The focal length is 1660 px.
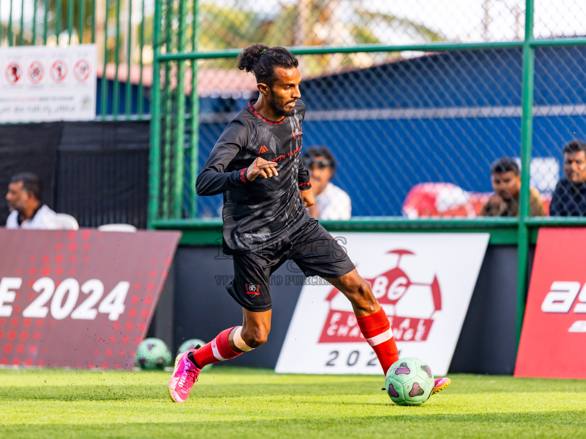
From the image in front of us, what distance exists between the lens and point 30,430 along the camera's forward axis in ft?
23.5

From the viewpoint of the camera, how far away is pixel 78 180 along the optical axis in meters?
16.5

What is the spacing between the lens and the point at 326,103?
76.1ft

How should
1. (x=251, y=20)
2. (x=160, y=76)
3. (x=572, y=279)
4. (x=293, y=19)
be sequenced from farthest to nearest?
(x=293, y=19) > (x=251, y=20) > (x=160, y=76) > (x=572, y=279)

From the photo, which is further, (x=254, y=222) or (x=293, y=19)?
(x=293, y=19)

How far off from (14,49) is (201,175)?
8712 millimetres

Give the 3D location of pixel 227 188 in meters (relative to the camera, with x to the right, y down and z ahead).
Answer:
(-0.34, -0.16, 8.65)

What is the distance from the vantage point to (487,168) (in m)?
18.0

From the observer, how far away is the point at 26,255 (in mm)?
15154

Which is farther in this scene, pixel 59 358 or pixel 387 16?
pixel 387 16

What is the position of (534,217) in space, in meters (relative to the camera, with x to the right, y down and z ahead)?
(2.04, -0.02, 14.05)

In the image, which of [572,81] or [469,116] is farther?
[469,116]

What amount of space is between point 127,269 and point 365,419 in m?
7.02

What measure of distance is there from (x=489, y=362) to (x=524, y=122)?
6.81 ft

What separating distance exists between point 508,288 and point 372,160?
6830 mm

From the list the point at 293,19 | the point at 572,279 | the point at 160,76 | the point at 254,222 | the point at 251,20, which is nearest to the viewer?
the point at 254,222

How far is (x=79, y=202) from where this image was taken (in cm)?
1645

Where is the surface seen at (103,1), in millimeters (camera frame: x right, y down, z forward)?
(-5402, -6227, 47243)

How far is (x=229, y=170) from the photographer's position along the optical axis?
981cm

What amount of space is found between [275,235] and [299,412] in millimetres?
1388

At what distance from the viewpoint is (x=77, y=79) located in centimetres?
1666

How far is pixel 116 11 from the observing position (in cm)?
1650

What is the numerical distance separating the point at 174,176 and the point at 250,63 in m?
6.63
